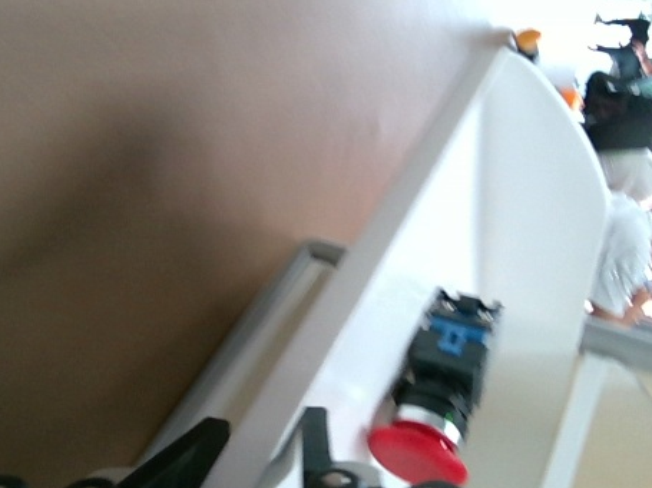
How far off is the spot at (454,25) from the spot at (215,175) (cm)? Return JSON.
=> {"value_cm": 38.1}
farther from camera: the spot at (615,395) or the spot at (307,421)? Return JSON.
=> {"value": "spot at (615,395)"}
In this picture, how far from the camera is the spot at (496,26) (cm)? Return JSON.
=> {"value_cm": 71.5}
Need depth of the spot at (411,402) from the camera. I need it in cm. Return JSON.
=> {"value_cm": 22.5}
